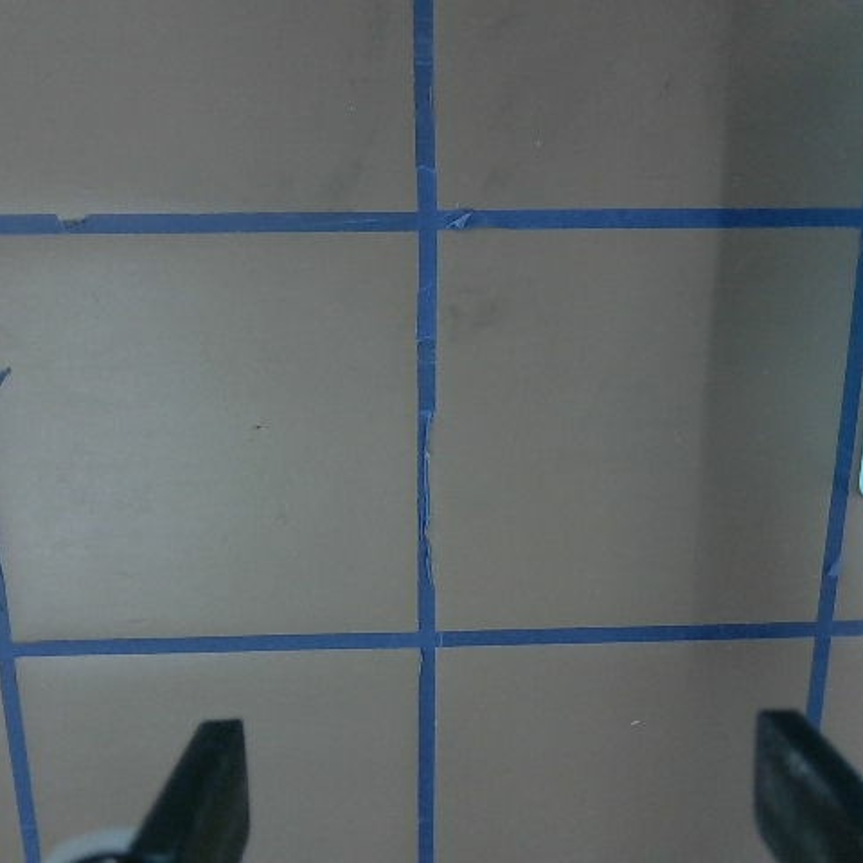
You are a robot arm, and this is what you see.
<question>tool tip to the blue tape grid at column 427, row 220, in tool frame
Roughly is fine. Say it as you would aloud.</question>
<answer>Two centimetres left, fourteen centimetres up and twenty-nine centimetres forward</answer>
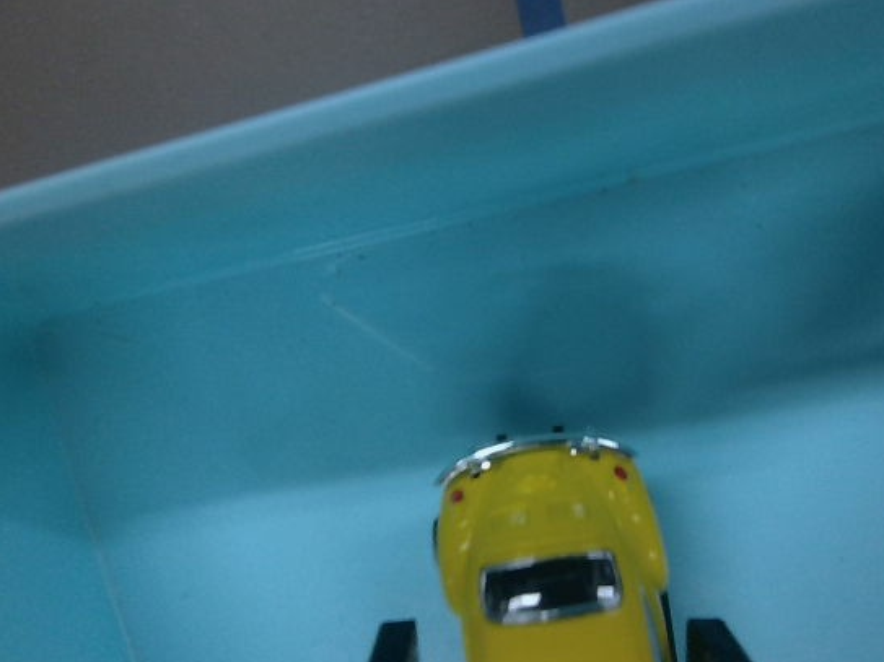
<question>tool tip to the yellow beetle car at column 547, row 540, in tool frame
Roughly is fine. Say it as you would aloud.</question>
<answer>Zero centimetres left, three centimetres up and three centimetres back</answer>
